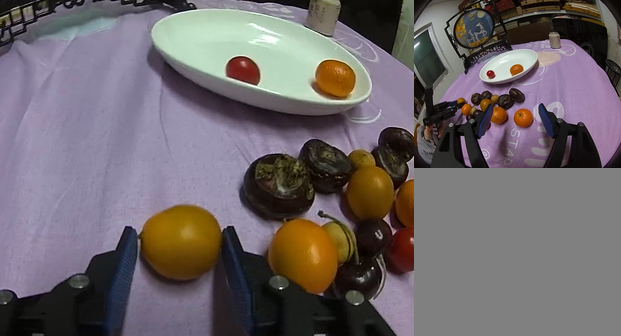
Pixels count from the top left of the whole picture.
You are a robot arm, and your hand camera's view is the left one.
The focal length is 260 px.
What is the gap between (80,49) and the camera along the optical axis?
291mm

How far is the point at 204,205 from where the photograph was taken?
0.153m

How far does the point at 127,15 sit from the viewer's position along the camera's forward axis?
1.291 feet

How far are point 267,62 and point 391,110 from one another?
178 mm

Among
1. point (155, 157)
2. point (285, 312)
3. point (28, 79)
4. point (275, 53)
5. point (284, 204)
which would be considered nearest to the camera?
point (285, 312)

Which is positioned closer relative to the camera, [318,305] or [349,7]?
[318,305]

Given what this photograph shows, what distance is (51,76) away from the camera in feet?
0.763

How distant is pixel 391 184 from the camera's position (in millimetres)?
145

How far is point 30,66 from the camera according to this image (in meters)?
0.247

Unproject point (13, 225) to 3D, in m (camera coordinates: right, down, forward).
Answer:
(-0.116, 0.036, 0.123)

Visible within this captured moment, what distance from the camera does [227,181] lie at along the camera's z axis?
166 millimetres

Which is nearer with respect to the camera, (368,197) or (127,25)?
(368,197)

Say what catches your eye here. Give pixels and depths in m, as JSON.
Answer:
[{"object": "purple fleece tabletop", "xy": [51, 152], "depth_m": 0.164}, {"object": "tomato", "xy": [243, 69], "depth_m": 0.210}, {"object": "dimpled mandarin", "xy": [335, 78], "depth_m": 0.232}, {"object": "glossy white oval plate", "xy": [199, 37], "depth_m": 0.309}, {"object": "smooth yellow-orange citrus", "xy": [180, 242], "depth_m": 0.105}]

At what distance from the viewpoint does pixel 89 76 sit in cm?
24.0

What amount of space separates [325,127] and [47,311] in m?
0.239

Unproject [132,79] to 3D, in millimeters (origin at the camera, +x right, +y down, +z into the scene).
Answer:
(-71, -86, 237)

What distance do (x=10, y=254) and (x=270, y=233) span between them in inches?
5.95

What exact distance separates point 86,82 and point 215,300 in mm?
224
